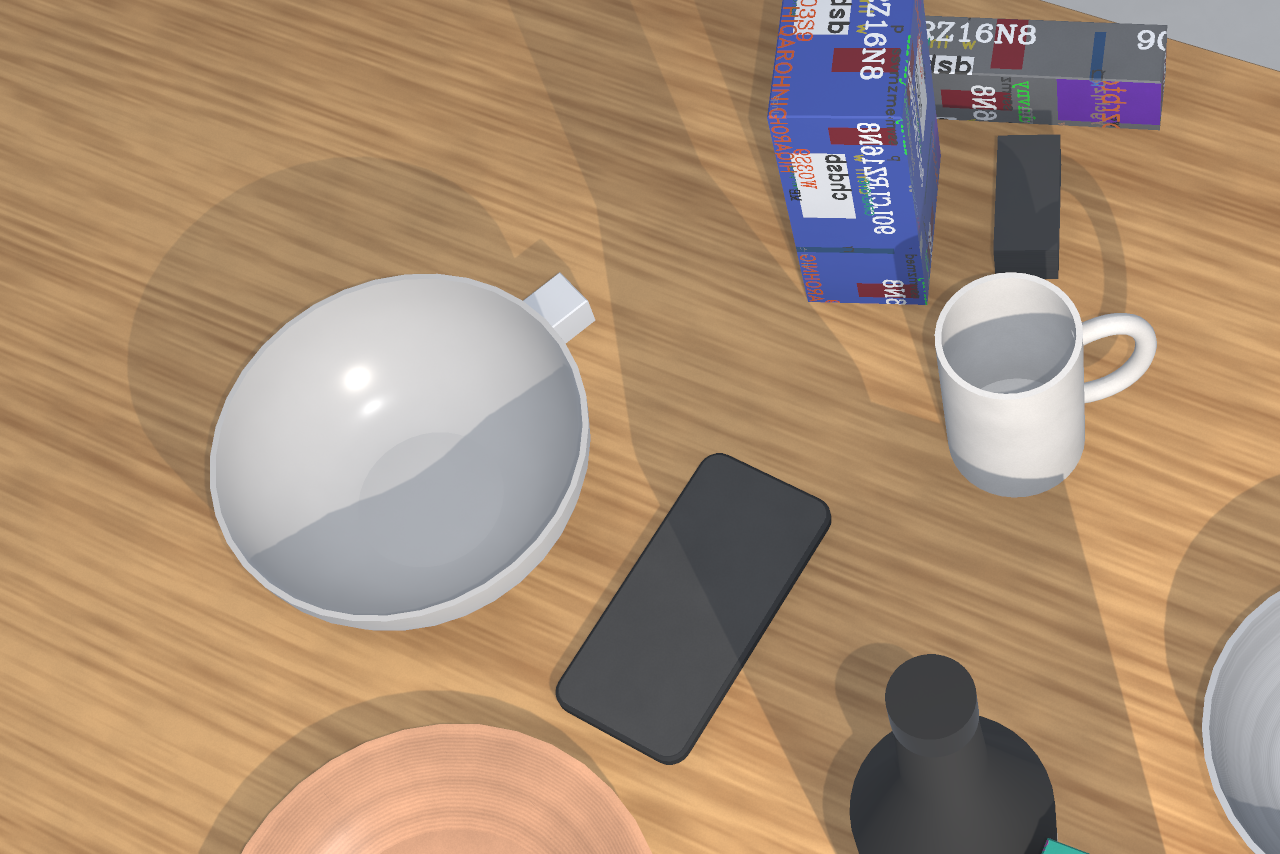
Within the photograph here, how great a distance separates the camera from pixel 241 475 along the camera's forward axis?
1.15 metres

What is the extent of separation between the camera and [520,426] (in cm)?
117.4

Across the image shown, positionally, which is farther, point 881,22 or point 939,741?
point 881,22

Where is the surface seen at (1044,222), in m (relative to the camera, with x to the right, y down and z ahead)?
(0.202, -0.102, 1.156)

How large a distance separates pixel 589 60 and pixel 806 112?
0.893 ft

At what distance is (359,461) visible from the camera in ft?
3.90

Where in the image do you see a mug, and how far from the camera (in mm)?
(1019, 355), 1124 mm

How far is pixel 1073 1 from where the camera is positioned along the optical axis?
78.22 inches

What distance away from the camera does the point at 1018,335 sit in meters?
1.11

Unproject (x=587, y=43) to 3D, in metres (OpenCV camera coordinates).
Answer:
(-0.029, -0.214, 1.295)

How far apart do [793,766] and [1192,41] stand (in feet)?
3.51

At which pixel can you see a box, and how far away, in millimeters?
[857, 147], 1060 millimeters

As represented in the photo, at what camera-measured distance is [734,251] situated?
1.21 m

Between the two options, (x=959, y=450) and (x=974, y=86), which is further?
(x=974, y=86)

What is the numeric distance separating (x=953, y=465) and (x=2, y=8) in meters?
0.65

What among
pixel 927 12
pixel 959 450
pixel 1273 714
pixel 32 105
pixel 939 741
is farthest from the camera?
pixel 32 105

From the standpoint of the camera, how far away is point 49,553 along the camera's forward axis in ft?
3.94

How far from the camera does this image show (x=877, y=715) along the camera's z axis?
1081 mm

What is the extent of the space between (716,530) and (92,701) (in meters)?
0.32
